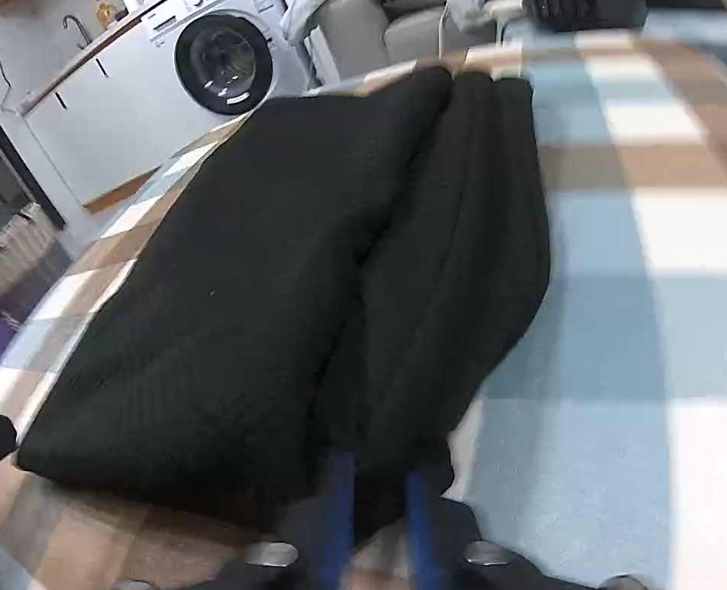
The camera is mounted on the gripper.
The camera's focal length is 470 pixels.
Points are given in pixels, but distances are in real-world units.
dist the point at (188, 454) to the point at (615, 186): 9.3 in
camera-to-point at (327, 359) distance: 6.3 in
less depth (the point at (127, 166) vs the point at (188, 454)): the point at (188, 454)
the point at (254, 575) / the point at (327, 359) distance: 3.7 in
